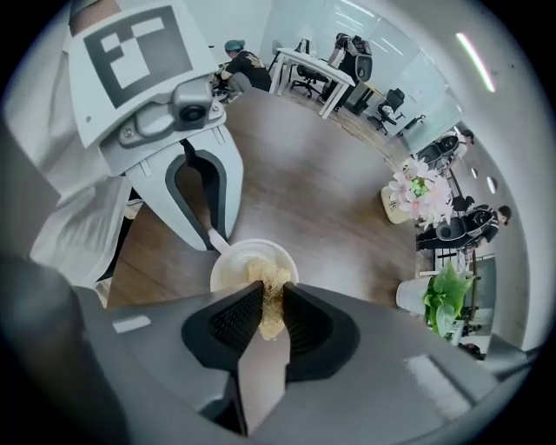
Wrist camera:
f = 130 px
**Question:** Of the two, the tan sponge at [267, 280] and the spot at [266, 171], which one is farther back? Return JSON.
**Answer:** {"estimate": "spot at [266, 171]"}

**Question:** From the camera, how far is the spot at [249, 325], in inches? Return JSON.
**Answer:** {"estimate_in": 3.3}

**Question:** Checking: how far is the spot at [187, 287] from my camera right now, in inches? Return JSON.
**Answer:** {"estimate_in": 6.4}

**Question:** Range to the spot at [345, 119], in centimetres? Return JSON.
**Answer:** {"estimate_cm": 207.2}

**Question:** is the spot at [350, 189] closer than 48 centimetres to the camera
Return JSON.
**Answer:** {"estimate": true}

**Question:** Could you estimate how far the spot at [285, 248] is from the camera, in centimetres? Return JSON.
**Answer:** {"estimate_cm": 22.2}

